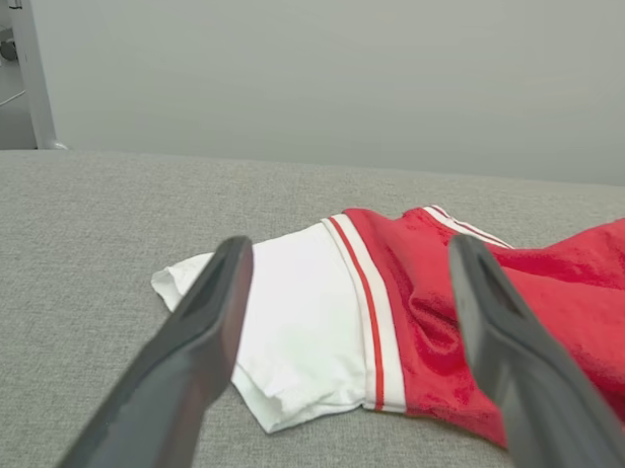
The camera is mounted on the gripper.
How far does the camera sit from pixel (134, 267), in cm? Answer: 30.4 cm
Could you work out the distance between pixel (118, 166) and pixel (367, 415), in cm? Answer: 30.6 cm
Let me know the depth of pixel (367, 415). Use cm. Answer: 23.0 cm
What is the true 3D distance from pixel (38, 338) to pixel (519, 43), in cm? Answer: 62.2 cm
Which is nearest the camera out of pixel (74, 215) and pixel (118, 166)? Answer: Pixel (74, 215)
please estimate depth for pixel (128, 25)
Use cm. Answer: 61.0 cm
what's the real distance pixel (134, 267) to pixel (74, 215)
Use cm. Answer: 8.2 cm
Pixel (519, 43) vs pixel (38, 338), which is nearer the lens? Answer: Pixel (38, 338)
